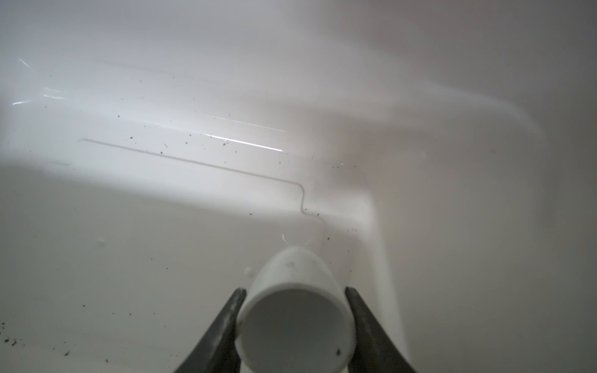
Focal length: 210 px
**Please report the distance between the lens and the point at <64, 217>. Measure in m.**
I'd say 0.158 m.

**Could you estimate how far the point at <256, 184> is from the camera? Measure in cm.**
Close to 15.6 cm.

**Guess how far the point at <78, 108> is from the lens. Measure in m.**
I'd say 0.150 m.

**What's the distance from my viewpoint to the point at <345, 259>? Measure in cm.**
Roughly 16.3 cm from the viewpoint.

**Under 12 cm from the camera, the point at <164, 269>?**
no

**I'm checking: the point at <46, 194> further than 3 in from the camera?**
yes

